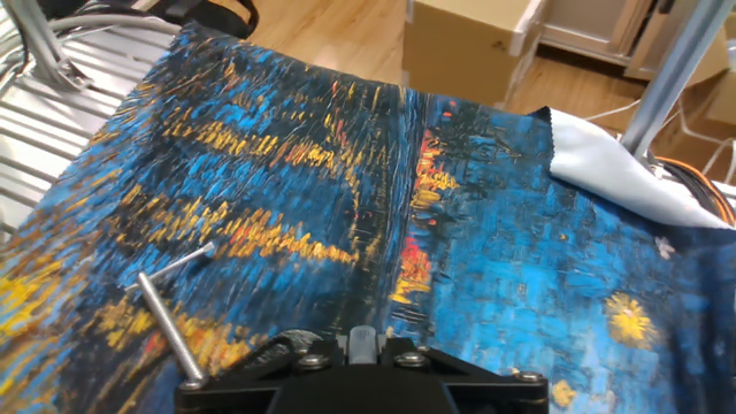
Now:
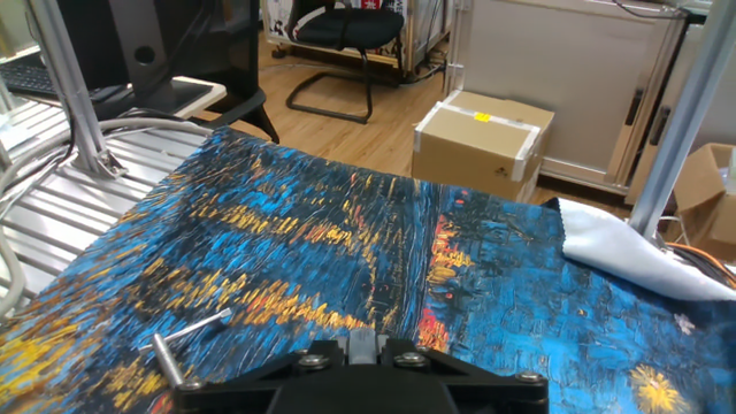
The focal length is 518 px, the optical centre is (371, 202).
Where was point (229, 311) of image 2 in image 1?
[212, 244]
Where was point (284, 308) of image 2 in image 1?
[267, 239]
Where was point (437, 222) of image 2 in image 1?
[423, 139]
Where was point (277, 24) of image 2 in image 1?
out of view
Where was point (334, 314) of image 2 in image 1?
[317, 245]
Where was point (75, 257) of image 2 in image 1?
[49, 185]
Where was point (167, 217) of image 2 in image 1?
[139, 137]
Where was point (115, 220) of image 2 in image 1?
[86, 141]
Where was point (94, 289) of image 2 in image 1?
[74, 221]
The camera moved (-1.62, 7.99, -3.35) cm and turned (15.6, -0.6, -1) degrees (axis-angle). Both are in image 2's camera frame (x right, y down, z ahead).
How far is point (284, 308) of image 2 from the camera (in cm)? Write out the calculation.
In image 1: (267, 239)
Lens distortion: small
With the camera's turn undone = (267, 239) rotated by (-15.6, 0.6, 1) degrees = (265, 385)
Shift in y = 385 - 308 = 77 px
Pixels from centre = 385 - 202 = 183 px
Depth = (focal length · move down - pixels from centre · move ahead) / shift = (518 · 7.99 - 183 · (-3.35)) / 77 = (4138.82 - (-613.05)) / 77 = 4751.87 / 77 = 61.7 cm
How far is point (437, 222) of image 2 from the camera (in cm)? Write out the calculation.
In image 1: (423, 139)
Lens distortion: small
With the camera's turn undone = (423, 139) rotated by (-15.6, 0.6, 1) degrees = (429, 282)
Shift in y = 282 - 222 = 60 px
Pixels from centre = 282 - 202 = 80 px
Depth = (focal length · move down - pixels from centre · move ahead) / shift = (518 · 7.99 - 80 · (-3.35)) / 60 = (4138.82 - (-268)) / 60 = 4406.82 / 60 = 73.4 cm
